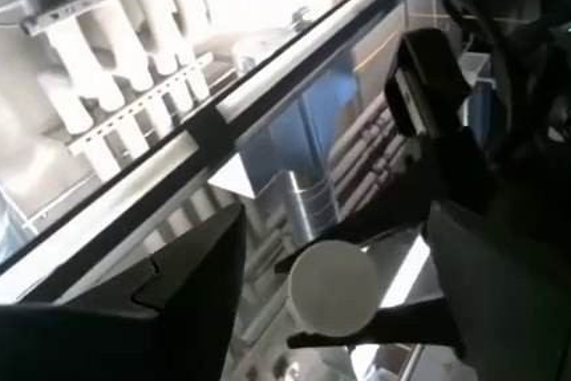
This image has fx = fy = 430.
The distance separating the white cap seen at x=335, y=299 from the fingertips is 27 mm.
